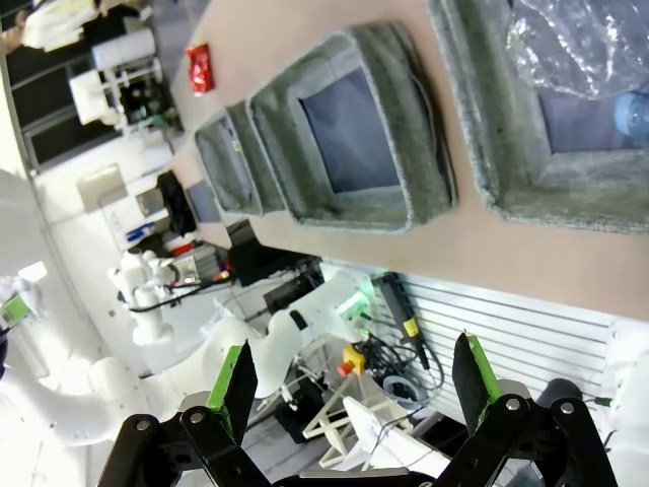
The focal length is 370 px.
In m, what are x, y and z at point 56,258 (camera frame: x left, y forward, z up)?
(3.891, 4.329, -0.120)

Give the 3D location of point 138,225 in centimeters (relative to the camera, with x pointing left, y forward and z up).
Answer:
(283.9, 508.6, 36.3)

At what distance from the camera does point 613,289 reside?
0.268m

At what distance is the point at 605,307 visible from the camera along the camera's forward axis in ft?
0.923

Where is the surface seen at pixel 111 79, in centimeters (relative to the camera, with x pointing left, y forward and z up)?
(267.7, 370.5, 211.0)

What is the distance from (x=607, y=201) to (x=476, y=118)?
0.406 ft

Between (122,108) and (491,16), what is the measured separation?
15.808 feet

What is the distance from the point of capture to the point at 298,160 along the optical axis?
0.589 m

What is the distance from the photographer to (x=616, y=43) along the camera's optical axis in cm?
17.5

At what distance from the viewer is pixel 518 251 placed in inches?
13.82

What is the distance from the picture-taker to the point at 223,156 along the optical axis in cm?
86.9

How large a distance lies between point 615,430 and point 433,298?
44.5cm

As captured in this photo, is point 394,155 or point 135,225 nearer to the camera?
point 394,155

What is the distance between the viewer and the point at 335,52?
16.07 inches

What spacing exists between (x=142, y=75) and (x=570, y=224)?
497.3 centimetres

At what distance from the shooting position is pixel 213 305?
2737 millimetres

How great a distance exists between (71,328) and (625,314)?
4.907 meters

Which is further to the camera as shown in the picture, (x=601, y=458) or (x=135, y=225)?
(x=135, y=225)

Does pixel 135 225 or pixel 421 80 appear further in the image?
pixel 135 225

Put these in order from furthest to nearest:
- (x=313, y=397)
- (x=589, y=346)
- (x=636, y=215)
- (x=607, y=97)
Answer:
(x=313, y=397), (x=589, y=346), (x=607, y=97), (x=636, y=215)

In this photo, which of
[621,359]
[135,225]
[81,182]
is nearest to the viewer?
[621,359]

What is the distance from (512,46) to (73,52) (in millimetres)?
5705

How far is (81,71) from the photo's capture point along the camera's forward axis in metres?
3.925
